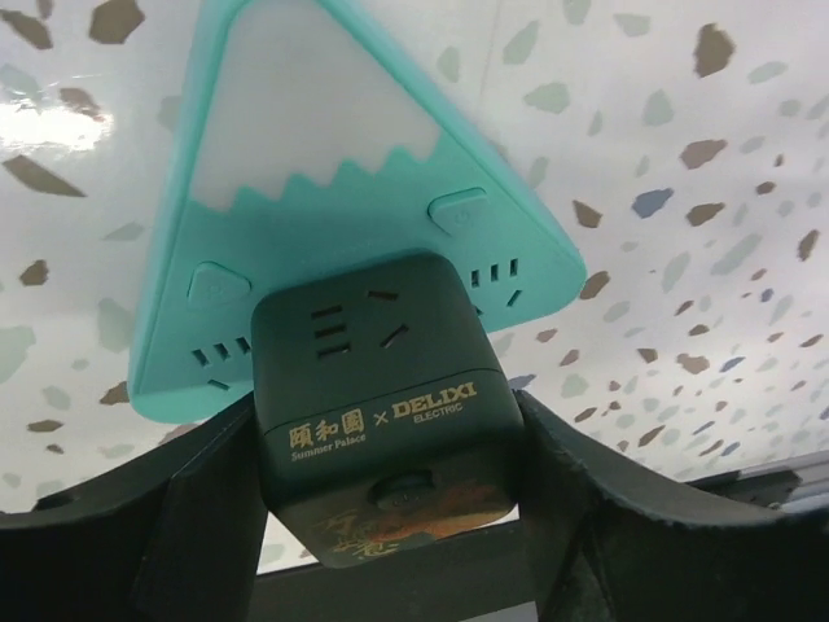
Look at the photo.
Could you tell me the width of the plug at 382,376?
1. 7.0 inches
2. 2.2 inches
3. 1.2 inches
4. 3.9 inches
2. 2.2 inches

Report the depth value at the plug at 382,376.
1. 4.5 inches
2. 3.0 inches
1. 4.5 inches

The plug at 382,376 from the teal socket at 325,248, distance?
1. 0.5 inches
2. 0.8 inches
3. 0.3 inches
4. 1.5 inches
4. 1.5 inches

